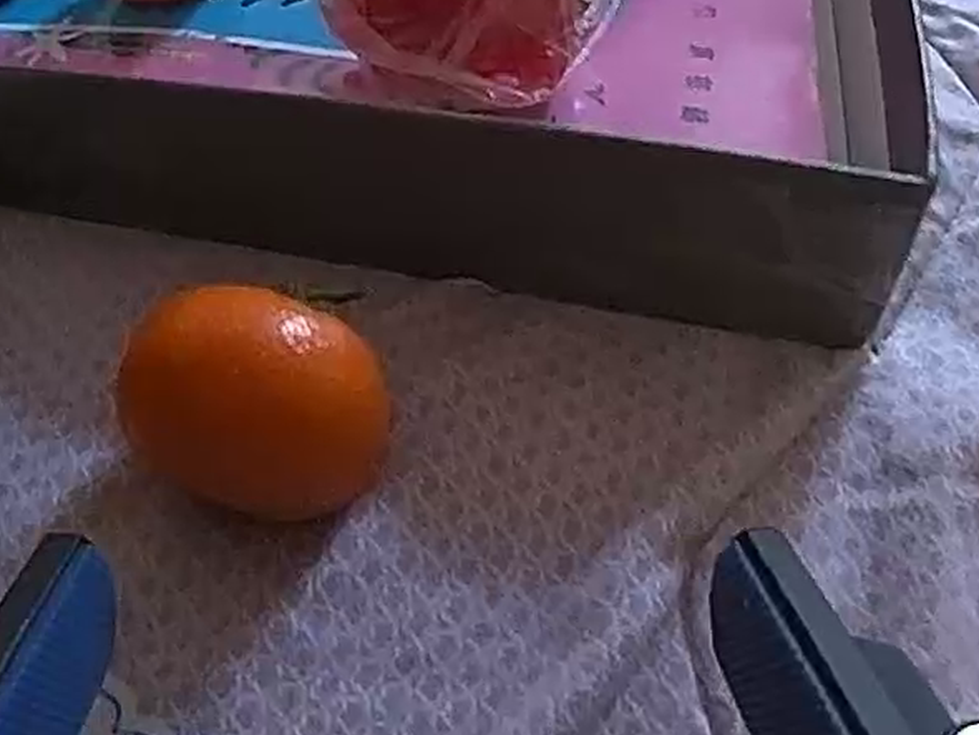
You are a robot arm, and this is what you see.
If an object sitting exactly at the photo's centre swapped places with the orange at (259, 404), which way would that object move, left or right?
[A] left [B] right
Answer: A
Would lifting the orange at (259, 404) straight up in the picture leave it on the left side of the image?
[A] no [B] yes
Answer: B
